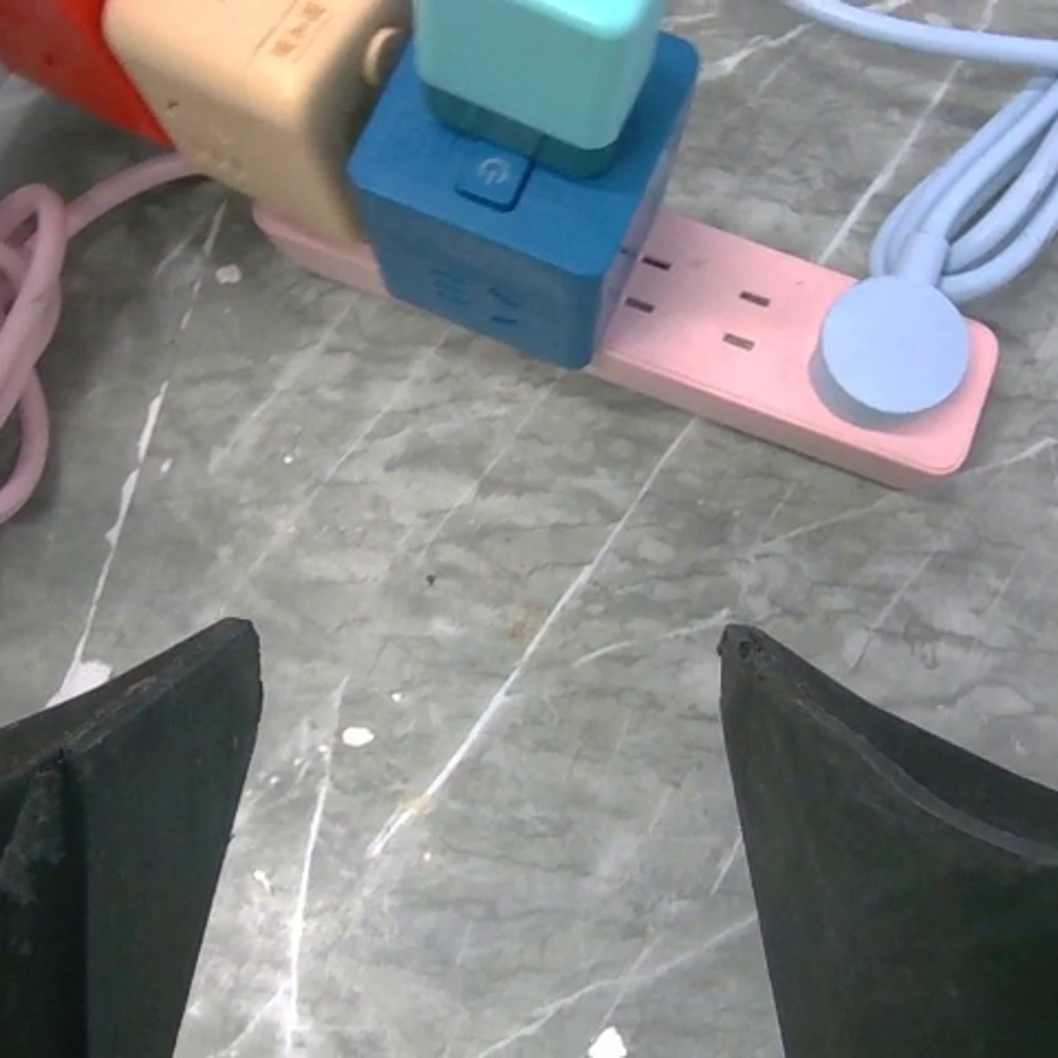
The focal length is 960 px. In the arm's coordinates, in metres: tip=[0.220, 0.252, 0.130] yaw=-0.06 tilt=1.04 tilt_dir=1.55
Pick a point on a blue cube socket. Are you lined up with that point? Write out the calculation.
Blue cube socket: pixel (508, 241)
Where the gripper would land if lowered vertically: (534, 663)
Offset right in the picture ≈ 0.001 m
Offset up in the picture ≈ 0.083 m
Picture right, in the arm's axes = (cos(yaw), sin(yaw)) = (cos(-0.06), sin(-0.06)) = (0.998, -0.060)
Picture up, in the arm's axes = (-sin(yaw), cos(yaw)) = (0.060, 0.998)
Move = offset right * picture right + offset up * picture up = 0.001 * (0.998, -0.060) + 0.083 * (0.060, 0.998) = (0.006, 0.083) m
New position = tip + move = (0.220, 0.252) + (0.006, 0.083) = (0.226, 0.335) m
Distance to move = sqrt(0.006^2 + 0.083^2) = 0.083 m
Lined up (within 0.02 m)? 0.083 >= 0.02, so no
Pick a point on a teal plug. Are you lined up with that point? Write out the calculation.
Teal plug: pixel (534, 65)
Where the gripper would land if lowered vertically: (534, 663)
Offset right in the picture ≈ 0.008 m
Offset up in the picture ≈ 0.102 m
Picture right, in the arm's axes = (cos(yaw), sin(yaw)) = (cos(-0.06), sin(-0.06)) = (0.998, -0.060)
Picture up, in the arm's axes = (-sin(yaw), cos(yaw)) = (0.060, 0.998)
Move = offset right * picture right + offset up * picture up = 0.008 * (0.998, -0.060) + 0.102 * (0.060, 0.998) = (0.014, 0.101) m
New position = tip + move = (0.220, 0.252) + (0.014, 0.101) = (0.234, 0.353) m
Distance to move = sqrt(0.014^2 + 0.101^2) = 0.102 m
Lined up (within 0.02 m)? 0.102 >= 0.02, so no
